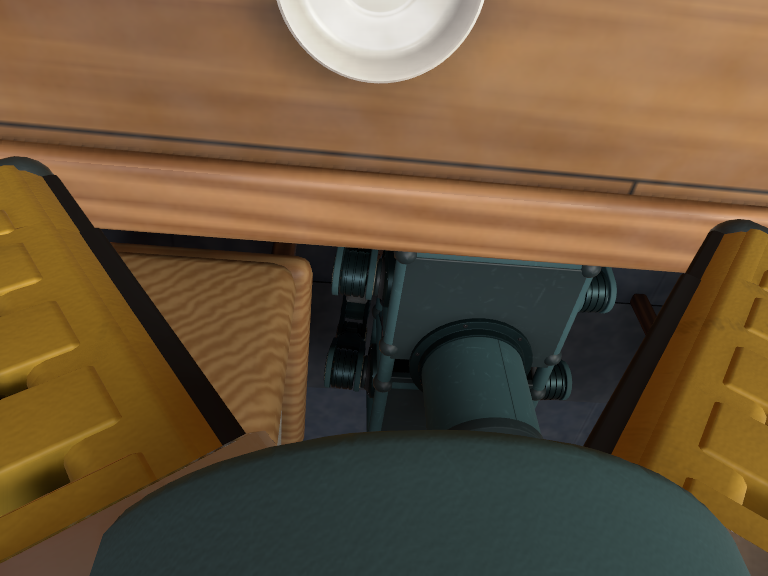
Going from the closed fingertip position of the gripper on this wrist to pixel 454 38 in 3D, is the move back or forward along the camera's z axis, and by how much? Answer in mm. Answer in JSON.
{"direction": "forward", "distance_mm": 219}

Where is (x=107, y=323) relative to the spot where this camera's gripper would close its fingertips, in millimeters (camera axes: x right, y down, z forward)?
(-34, 10, -43)

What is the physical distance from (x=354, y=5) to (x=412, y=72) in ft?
0.156

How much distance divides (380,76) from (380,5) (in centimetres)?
3.7

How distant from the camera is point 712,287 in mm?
96

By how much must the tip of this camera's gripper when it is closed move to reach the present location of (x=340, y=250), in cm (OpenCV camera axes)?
(-6.9, -5.3, 85.2)

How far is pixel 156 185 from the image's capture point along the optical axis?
402 mm

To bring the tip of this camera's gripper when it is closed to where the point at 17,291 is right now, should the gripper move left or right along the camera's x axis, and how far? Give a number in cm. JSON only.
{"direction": "left", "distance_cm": 4.7}

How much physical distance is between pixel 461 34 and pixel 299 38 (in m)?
0.087

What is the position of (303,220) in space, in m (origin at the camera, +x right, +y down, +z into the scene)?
(-0.055, -0.046, 0.423)

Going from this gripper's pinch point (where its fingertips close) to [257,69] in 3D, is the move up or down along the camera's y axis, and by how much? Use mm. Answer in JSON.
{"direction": "up", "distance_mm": 124}

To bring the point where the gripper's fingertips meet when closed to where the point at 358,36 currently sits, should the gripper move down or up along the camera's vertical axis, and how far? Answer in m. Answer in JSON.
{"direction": "up", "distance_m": 0.135}

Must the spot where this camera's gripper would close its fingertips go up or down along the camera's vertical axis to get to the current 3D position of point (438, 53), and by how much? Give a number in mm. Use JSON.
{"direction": "up", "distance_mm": 124}

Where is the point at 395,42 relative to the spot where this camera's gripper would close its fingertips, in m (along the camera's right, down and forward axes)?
(0.005, -0.133, 0.232)

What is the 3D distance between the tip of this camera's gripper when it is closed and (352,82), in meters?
0.284

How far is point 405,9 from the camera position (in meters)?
0.341

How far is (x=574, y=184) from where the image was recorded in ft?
1.403

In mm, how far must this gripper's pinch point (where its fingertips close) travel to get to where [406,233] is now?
317

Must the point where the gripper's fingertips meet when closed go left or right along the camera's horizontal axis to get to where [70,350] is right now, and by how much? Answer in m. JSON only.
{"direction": "left", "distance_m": 0.037}

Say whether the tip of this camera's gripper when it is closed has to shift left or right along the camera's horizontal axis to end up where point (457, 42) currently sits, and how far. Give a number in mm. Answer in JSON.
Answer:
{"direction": "right", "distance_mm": 39}
